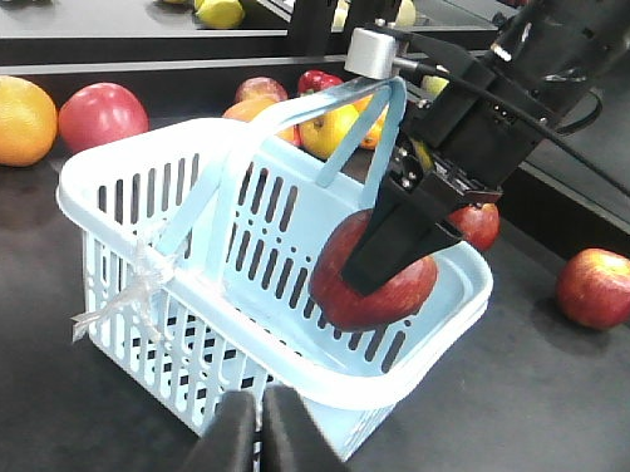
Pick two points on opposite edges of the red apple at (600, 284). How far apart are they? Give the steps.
True size ~ 8.3 cm
Opposite edges: (581, 324), (616, 253)
Size in the image = sqrt((616 - 581)**2 + (324 - 253)**2) = 79 px
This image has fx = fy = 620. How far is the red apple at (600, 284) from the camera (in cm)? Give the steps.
Depth = focal length * true size / size in the image = 620 * 8.3 / 79 = 65.1 cm
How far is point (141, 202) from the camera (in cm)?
48.9
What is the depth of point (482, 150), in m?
0.325
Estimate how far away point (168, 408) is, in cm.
44.7
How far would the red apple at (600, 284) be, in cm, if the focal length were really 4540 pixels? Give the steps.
Depth = focal length * true size / size in the image = 4540 * 8.3 / 79 = 477.0 cm
